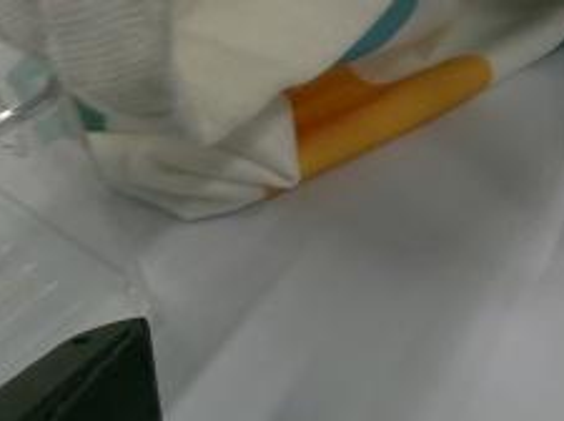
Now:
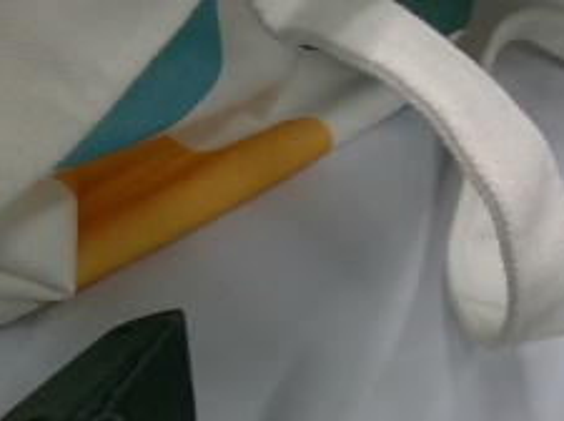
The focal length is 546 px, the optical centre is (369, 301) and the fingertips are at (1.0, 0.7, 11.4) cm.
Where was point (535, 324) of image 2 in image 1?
out of view
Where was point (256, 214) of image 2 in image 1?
[425, 138]
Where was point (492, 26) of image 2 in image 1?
out of view
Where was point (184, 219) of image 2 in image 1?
[369, 137]
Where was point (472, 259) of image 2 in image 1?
out of view
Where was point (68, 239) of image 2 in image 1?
[292, 140]
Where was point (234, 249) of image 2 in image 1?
[407, 166]
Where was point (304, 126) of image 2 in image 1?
[468, 63]
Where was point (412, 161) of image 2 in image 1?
[559, 100]
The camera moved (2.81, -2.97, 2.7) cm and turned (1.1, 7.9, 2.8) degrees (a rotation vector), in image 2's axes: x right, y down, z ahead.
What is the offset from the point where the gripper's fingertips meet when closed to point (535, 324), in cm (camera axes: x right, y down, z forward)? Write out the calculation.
Match in image 1: out of view, so can't triangulate
Depth by eye ~ 12.3 cm
Right of the camera = (x - centre x) * depth / focal length = (535 - 369) * 12.3 / 546 = 3.7 cm
Down from the camera = (y - centre y) * depth / focal length = (324 - 301) * 12.3 / 546 = 0.5 cm
From the fingertips = (right, down, depth) - fingertips = (3.7, 0.5, 12.3) - (1.0, 0.7, 11.4) = (2.7, -0.2, 0.9) cm
Would closing now pinch that exact spot? maybe
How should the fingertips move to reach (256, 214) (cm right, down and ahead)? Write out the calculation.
Match in image 1: (425, 138)
Lens distortion: small
With the camera's turn undone = (425, 138) rotated by (-1.1, -7.9, -2.8) degrees = (342, 149)
Shift in x = 342 - 256 = 86 px
Pixels from centre = 342 - 369 = -27 px
Depth = (focal length * move right - pixels from centre * move ahead) / shift = (546 * 2.81 - (-27) * 2.7) / 86 = (1534.26 - (-72.9)) / 86 = 1607.16 / 86 = 18.7 cm
Right of the camera = (x - centre x) * depth / focal length = (256 - 369) * 18.7 / 546 = -3.9 cm
Down from the camera = (y - centre y) * depth / focal length = (214 - 301) * 18.7 / 546 = -3.0 cm
From the fingertips = (right, down, depth) - fingertips = (-3.9, -3.0, 18.7) - (1.0, 0.7, 11.4) = (-4.9, -3.7, 7.3) cm
Would closing now pinch that exact spot? no
